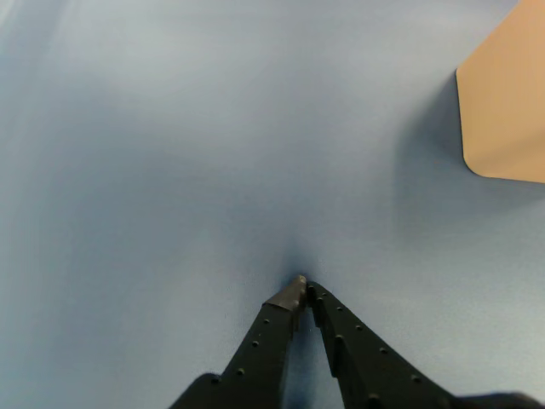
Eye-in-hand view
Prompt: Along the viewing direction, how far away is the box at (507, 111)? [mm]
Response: Approximately 114 millimeters

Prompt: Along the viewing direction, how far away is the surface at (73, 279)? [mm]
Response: Approximately 144 millimeters

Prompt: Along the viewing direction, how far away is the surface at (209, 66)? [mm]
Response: Approximately 165 millimeters

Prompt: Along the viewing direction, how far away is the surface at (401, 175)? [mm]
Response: Approximately 143 millimeters

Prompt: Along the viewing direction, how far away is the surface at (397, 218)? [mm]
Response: Approximately 139 millimeters

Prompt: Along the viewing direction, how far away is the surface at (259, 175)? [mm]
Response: Approximately 149 millimeters

